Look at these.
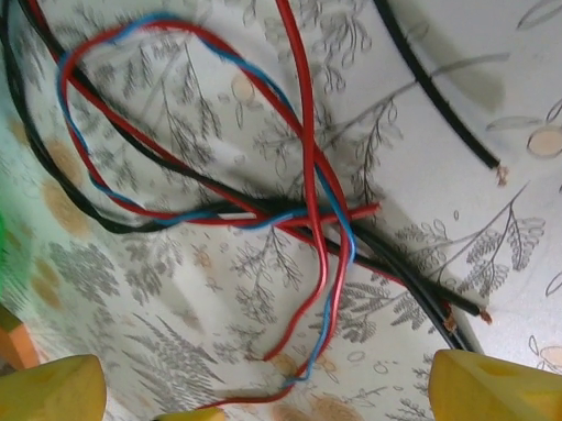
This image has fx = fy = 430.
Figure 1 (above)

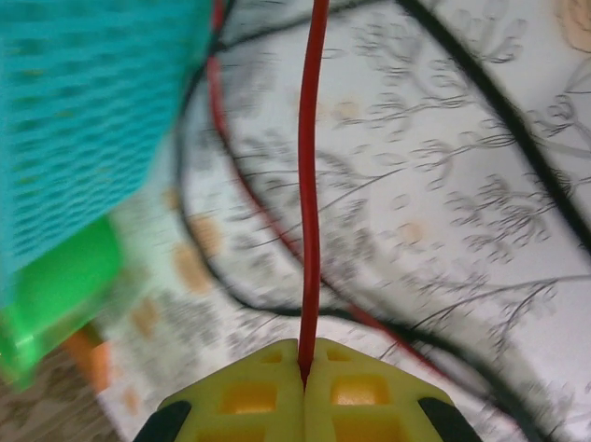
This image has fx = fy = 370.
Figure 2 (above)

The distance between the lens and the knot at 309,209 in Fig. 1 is 14.0 centimeters.
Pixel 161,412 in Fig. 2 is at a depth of 6.2 centimeters.
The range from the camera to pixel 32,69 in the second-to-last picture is 20.1 centimeters.
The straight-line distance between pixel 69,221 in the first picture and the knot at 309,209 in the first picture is 19.2 centimeters.
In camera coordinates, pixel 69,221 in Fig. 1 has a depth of 26.7 centimeters.
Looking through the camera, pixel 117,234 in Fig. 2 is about 32.3 centimeters away.
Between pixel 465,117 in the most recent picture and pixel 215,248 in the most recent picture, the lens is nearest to pixel 465,117 in the most recent picture.
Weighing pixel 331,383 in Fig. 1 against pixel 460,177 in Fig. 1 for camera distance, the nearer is pixel 460,177 in Fig. 1.
